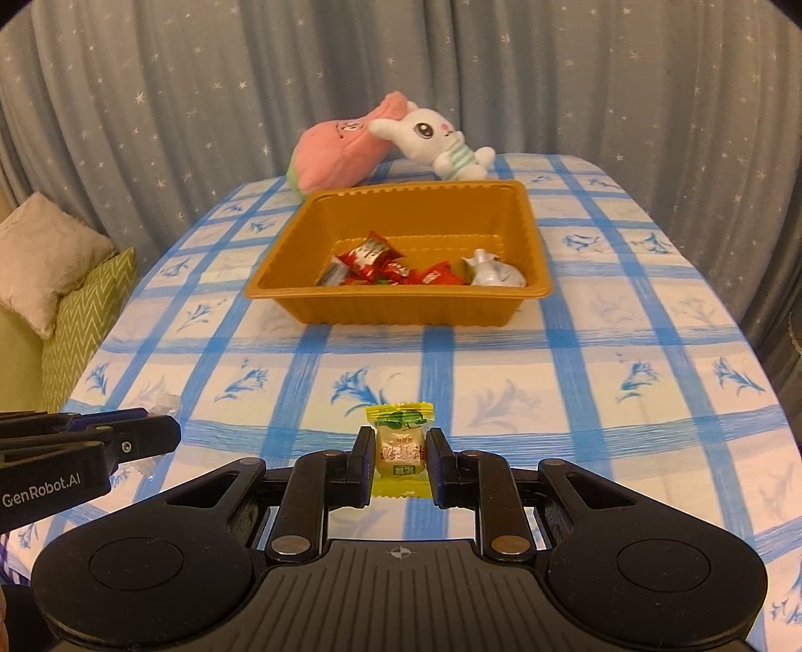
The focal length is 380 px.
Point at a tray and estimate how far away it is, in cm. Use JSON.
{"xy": [432, 222], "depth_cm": 44.5}
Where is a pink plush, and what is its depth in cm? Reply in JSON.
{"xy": [335, 152], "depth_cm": 52.1}
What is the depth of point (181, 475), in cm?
26.1
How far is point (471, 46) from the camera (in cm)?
56.4
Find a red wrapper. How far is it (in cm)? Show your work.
Position in the image: (366, 261)
Endpoints: (353, 272), (386, 240)
Size in the image = √((386 - 353)² + (272 - 240)²) = 46 px
True size ≈ 4.9 cm
Distance = focal length × true size / size in the image = 380 × 4.9 / 46 = 40.5 cm
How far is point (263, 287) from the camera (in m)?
0.338
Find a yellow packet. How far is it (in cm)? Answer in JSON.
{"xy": [402, 424], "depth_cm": 14.6}
